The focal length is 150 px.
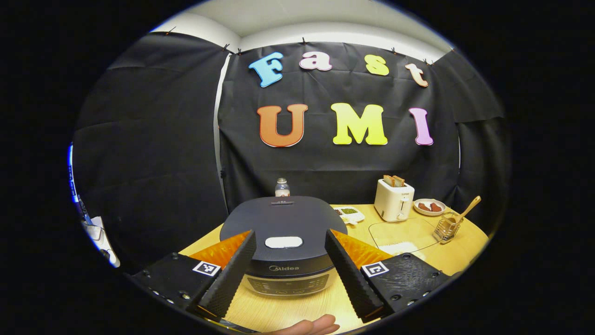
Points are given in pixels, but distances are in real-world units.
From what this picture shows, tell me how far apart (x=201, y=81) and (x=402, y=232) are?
1340 mm

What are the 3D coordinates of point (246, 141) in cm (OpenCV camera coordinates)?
(-30.7, -19.4, 84.9)

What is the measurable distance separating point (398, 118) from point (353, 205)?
2.205 ft

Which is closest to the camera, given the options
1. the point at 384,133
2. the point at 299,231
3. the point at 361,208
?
the point at 299,231

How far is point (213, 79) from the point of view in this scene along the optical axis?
699 mm

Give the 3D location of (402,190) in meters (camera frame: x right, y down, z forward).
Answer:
(0.405, 0.089, 0.458)

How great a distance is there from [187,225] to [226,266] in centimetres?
85.8

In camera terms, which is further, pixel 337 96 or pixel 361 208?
pixel 337 96

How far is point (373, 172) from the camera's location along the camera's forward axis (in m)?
0.79

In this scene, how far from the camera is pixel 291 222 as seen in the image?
0.23m

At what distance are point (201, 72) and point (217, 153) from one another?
0.66m

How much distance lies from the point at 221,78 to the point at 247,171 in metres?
0.81

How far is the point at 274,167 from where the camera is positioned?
84.6 cm

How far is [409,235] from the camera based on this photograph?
35.6 cm

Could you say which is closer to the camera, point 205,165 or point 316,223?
point 316,223

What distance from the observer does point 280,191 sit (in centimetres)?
60.5

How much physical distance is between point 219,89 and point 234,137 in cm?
44.0

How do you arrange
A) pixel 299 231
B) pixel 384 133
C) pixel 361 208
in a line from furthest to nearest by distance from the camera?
pixel 384 133
pixel 361 208
pixel 299 231

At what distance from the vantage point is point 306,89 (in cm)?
78.2

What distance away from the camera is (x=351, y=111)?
2.518 feet

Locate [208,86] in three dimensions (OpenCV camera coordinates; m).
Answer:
(-0.568, -0.607, 0.684)

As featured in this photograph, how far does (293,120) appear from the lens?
812mm

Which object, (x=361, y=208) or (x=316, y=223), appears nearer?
(x=316, y=223)
